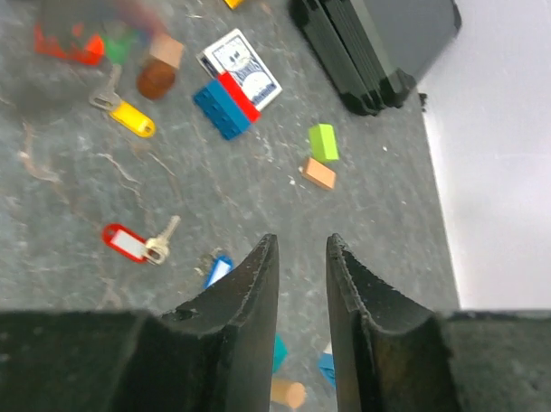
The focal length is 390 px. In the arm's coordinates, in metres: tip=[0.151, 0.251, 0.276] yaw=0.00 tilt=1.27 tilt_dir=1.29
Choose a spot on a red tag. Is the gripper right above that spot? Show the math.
Red tag: pixel (123, 240)
Spot straight below the gripper: (100, 277)
Gap right in the picture: about 0.014 m
Gap up in the picture: about 0.033 m
Picture right, in the arm's axes = (cos(yaw), sin(yaw)) = (cos(0.00), sin(0.00)) = (1.000, 0.000)
Picture up, in the arm's axes = (-sin(yaw), cos(yaw)) = (0.000, 1.000)
Move = gap right * picture right + gap up * picture up = 0.014 * (1.000, 0.000) + 0.033 * (0.000, 1.000) = (0.014, 0.033) m
New position = tip + move = (0.151, 0.251) + (0.014, 0.033) = (0.165, 0.284) m
Distance to move = sqrt(0.014^2 + 0.033^2) = 0.036 m
Lined up (within 0.02 m)? 0.036 >= 0.02, so no
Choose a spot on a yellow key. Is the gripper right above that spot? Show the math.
Yellow key: pixel (126, 114)
Spot straight below the gripper: (100, 277)
Gap right in the picture: about 0.001 m
Gap up in the picture: about 0.155 m
Picture right, in the arm's axes = (cos(yaw), sin(yaw)) = (cos(0.00), sin(0.00)) = (1.000, 0.000)
Picture up, in the arm's axes = (-sin(yaw), cos(yaw)) = (0.000, 1.000)
Move = gap right * picture right + gap up * picture up = 0.001 * (1.000, 0.000) + 0.155 * (0.000, 1.000) = (0.001, 0.155) m
New position = tip + move = (0.151, 0.251) + (0.001, 0.155) = (0.152, 0.406) m
Distance to move = sqrt(0.001^2 + 0.155^2) = 0.155 m
Lined up (within 0.02 m)? 0.155 >= 0.02, so no
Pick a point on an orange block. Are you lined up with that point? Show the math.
Orange block: pixel (318, 173)
Spot straight below the gripper: (100, 277)
Gap right in the picture: about 0.247 m
Gap up in the picture: about 0.149 m
Picture right, in the arm's axes = (cos(yaw), sin(yaw)) = (cos(0.00), sin(0.00)) = (1.000, 0.000)
Picture up, in the arm's axes = (-sin(yaw), cos(yaw)) = (0.000, 1.000)
Move = gap right * picture right + gap up * picture up = 0.247 * (1.000, 0.000) + 0.149 * (0.000, 1.000) = (0.247, 0.149) m
New position = tip + move = (0.151, 0.251) + (0.247, 0.149) = (0.398, 0.400) m
Distance to move = sqrt(0.247^2 + 0.149^2) = 0.288 m
Lined up (within 0.02 m)? 0.288 >= 0.02, so no
